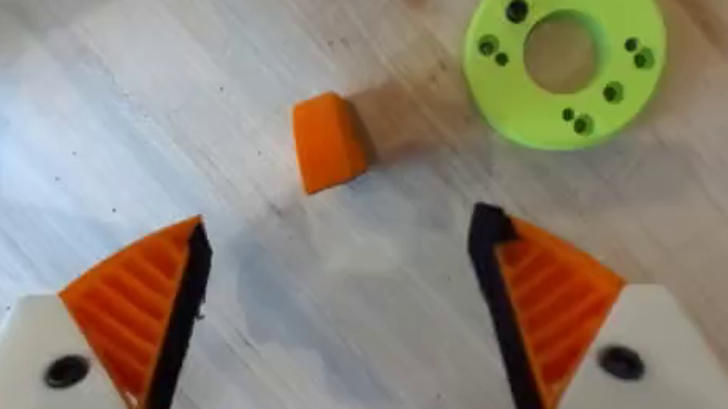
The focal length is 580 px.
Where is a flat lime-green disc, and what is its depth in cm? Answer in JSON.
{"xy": [564, 51], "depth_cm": 28.3}
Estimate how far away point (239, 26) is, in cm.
30.6
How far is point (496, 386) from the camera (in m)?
0.306
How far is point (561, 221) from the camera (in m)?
0.295
